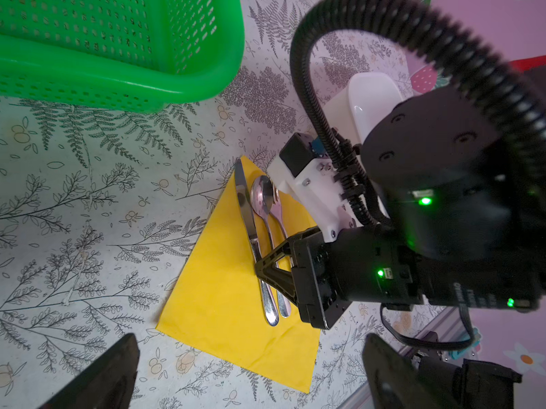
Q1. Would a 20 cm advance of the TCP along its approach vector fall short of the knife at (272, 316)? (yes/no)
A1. No

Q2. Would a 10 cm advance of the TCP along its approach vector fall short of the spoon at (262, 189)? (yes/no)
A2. Yes

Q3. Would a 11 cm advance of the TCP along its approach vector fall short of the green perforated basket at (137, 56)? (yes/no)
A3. Yes

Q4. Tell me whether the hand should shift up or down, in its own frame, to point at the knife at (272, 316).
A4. Down

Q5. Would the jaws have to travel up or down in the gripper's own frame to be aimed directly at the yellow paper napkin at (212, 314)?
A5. Down

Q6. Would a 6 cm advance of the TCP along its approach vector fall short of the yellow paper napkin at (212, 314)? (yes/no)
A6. Yes

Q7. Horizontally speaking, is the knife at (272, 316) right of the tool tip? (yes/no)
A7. Yes

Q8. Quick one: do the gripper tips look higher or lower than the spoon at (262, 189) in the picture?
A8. Lower

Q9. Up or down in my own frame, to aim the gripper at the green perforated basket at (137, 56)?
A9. Up

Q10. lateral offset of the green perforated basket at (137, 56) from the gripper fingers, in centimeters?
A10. Left: 11 cm

